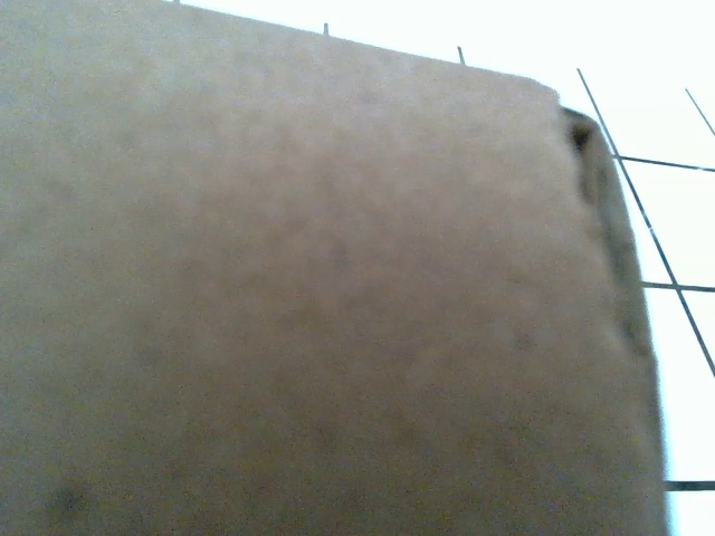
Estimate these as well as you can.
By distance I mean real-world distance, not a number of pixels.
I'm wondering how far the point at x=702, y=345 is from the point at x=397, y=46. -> Estimated: 26.2 centimetres.
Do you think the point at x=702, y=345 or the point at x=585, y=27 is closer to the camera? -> The point at x=702, y=345 is nearer.
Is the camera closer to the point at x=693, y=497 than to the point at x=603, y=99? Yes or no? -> Yes.
